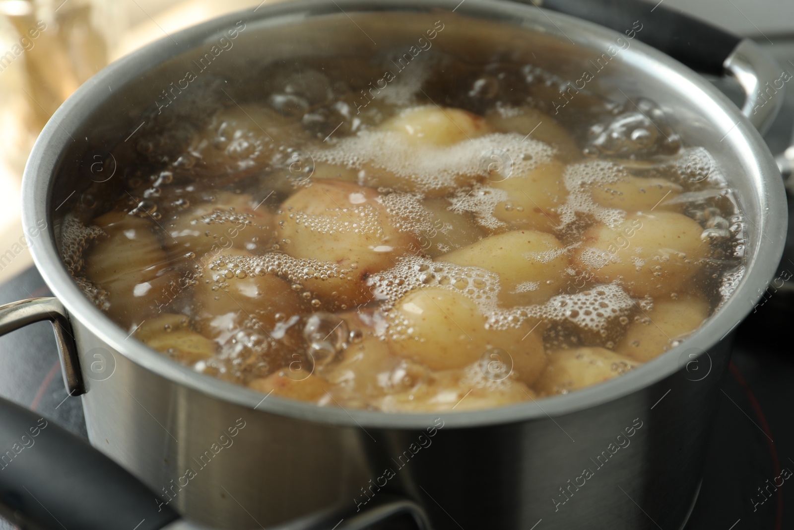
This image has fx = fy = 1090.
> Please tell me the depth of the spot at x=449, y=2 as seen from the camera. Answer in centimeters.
~41.9 centimeters
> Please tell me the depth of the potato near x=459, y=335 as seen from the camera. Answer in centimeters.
~33.9 centimeters
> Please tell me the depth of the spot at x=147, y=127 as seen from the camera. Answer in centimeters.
~40.1 centimeters
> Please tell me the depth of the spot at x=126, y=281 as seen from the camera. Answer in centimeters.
~35.7 centimeters
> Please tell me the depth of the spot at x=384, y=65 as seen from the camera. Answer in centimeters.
~44.1 centimeters
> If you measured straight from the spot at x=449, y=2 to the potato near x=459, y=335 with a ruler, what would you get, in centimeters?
~14.6 centimeters
